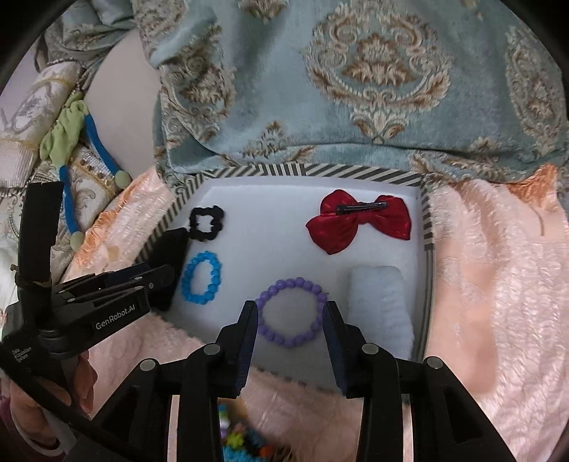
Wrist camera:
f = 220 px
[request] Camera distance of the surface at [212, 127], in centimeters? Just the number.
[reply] 35.5
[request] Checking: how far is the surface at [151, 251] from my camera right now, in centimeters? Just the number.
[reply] 25.3
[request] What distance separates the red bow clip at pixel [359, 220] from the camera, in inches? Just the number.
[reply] 8.6
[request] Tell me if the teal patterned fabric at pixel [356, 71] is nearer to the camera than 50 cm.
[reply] yes
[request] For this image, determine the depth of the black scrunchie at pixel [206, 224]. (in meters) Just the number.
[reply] 0.293
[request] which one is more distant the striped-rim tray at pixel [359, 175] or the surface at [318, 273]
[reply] striped-rim tray at pixel [359, 175]
